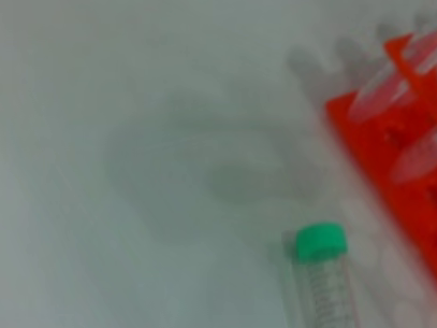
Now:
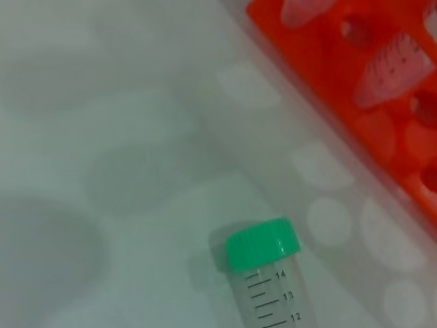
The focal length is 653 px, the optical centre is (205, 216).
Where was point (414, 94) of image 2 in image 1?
[428, 187]
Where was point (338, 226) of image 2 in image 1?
[368, 255]
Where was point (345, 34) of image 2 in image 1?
[385, 140]
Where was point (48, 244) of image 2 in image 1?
[182, 204]
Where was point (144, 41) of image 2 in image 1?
[258, 107]
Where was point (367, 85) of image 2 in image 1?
[401, 164]
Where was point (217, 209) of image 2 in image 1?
[290, 218]
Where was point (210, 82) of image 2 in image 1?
[295, 142]
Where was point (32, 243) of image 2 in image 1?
[173, 201]
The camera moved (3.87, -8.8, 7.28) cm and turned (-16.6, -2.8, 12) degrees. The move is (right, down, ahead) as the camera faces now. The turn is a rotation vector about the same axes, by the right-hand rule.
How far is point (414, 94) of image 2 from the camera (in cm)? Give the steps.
Match in image 1: (428, 187)
Lens distortion: small
With the camera's turn undone = (428, 187) rotated by (16.6, 2.8, -12) degrees = (448, -67)
Disparity in y = -67 - 94 = -161 px
Pixels from centre = -67 - 216 = -283 px
Depth = (focal length * move down - pixels from centre * move ahead) / disparity = (653 * (-8.8) - (-283) * 7.28) / (-161) = (-5746.4 - (-2060.24)) / (-161) = -3686.16 / (-161) = 22.9 cm
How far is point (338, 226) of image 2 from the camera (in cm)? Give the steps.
Match in image 1: (368, 255)
Lens distortion: small
With the camera's turn undone = (368, 255) rotated by (16.6, 2.8, -12) degrees = (393, 23)
Disparity in y = 23 - 226 = -203 px
Pixels from centre = 23 - 216 = -193 px
Depth = (focal length * move down - pixels from centre * move ahead) / disparity = (653 * (-8.8) - (-193) * 7.28) / (-203) = (-5746.4 - (-1405.04)) / (-203) = -4341.36 / (-203) = 21.4 cm
